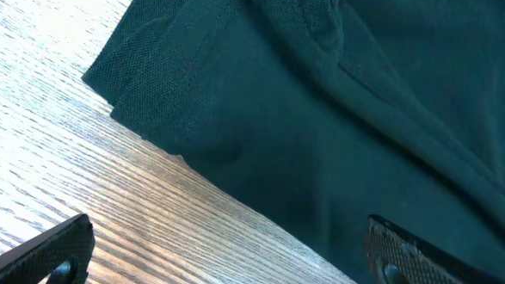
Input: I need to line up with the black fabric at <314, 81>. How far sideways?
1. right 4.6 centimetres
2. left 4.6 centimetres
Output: 1
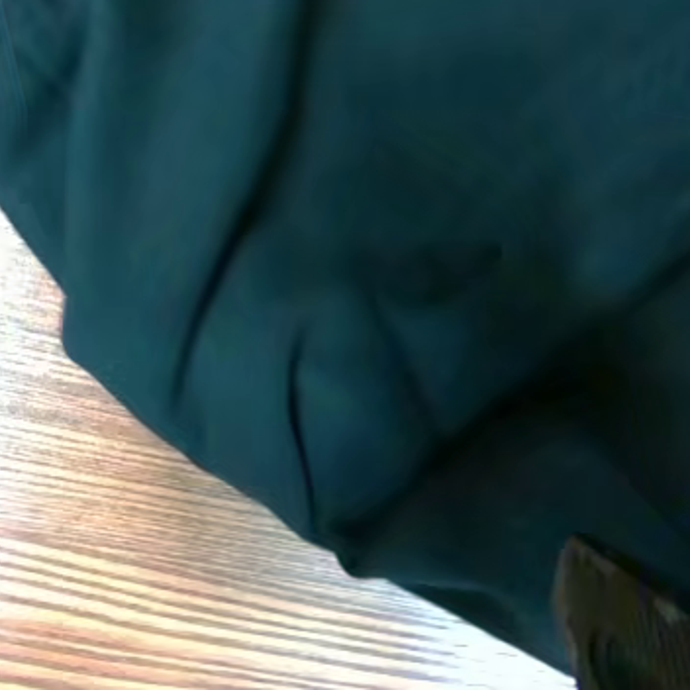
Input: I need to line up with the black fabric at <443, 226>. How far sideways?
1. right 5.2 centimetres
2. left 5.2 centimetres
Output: 1
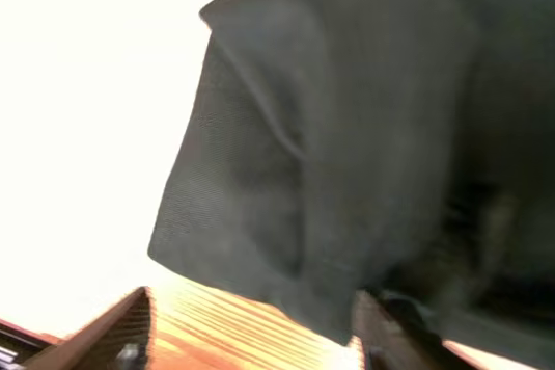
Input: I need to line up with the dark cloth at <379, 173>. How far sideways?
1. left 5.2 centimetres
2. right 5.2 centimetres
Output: 2
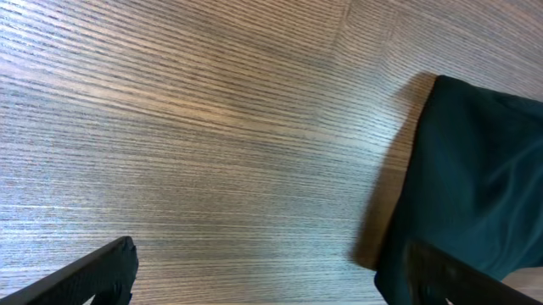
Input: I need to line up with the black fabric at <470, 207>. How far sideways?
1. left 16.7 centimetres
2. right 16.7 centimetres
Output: 2
